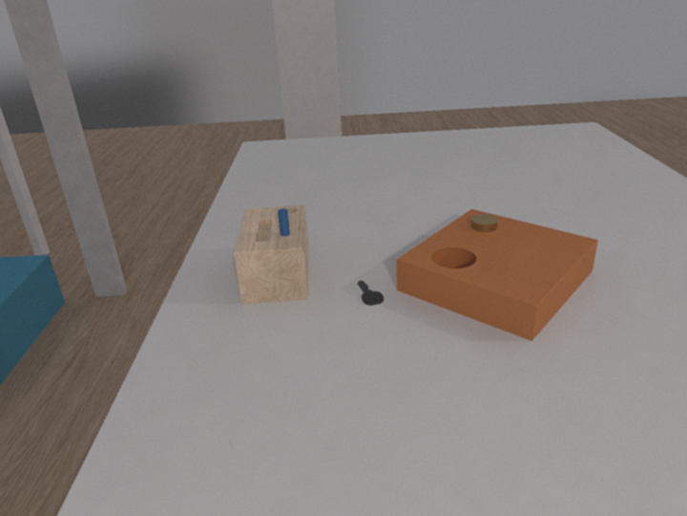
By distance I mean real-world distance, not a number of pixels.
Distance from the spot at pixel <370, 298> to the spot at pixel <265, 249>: 10.7cm
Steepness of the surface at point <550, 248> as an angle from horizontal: 0 degrees
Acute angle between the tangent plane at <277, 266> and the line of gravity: 0 degrees
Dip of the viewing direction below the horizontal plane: 28 degrees
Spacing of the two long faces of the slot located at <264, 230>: 1.3cm
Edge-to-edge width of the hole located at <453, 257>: 4.1cm
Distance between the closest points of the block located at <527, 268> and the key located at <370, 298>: 1.7cm
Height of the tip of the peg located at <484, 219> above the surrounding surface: 0.8cm
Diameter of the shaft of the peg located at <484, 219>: 2.6cm
